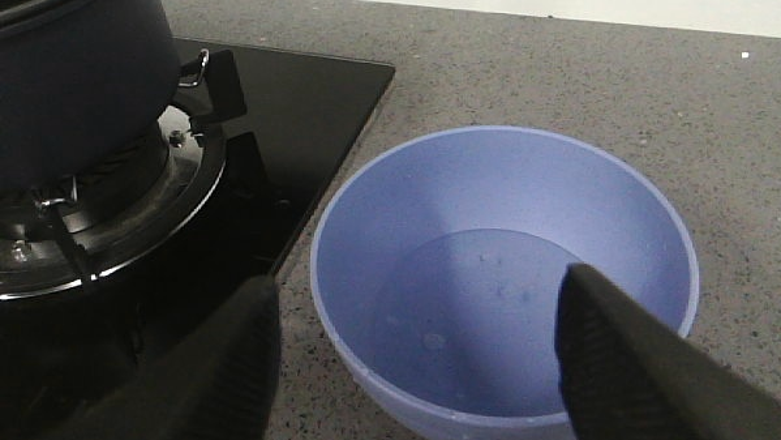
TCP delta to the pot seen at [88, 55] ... 14.4 cm to the left, 0.8 cm up, 18.0 cm forward.
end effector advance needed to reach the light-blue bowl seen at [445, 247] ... 18.3 cm.
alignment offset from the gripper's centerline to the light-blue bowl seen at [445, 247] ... 1.4 cm to the right, 9.1 cm down.
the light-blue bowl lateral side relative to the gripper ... Right.
